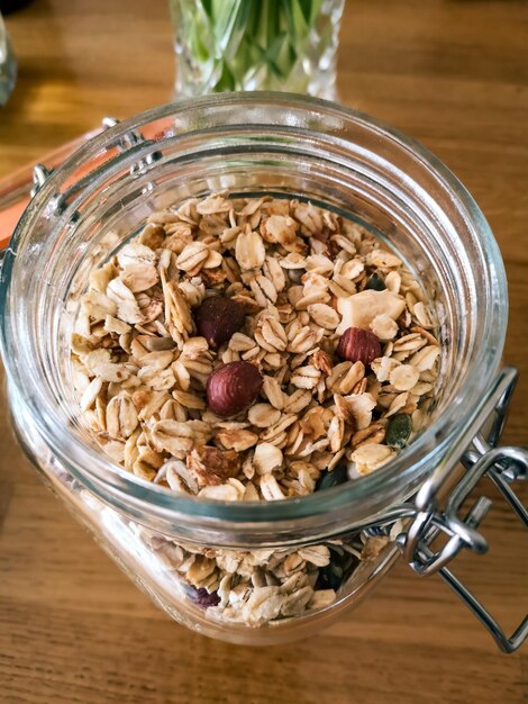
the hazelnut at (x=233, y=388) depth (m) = 0.306
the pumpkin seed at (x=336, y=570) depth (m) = 0.318
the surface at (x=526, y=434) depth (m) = 0.386
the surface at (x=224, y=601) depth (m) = 0.316
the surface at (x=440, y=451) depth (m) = 0.284
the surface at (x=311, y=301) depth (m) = 0.330
